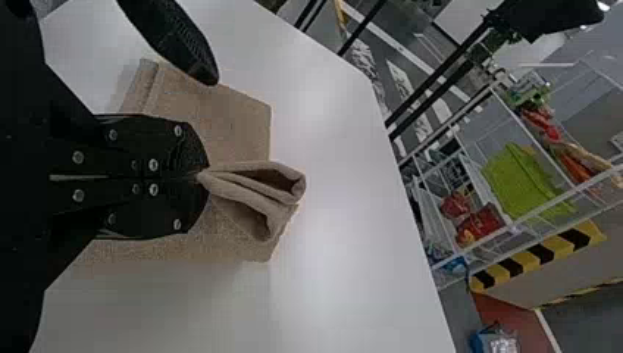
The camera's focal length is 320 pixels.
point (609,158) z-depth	6 feet
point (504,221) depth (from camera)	5 feet
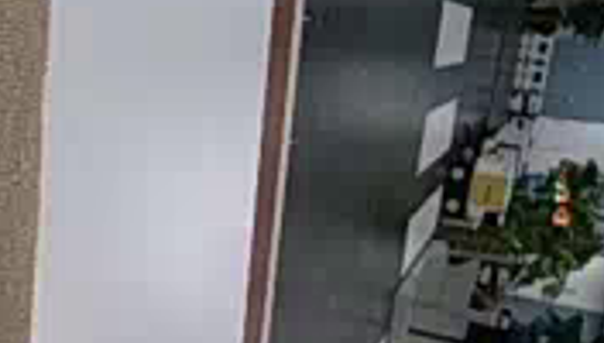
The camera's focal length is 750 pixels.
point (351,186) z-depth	15 feet
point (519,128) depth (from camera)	43 feet
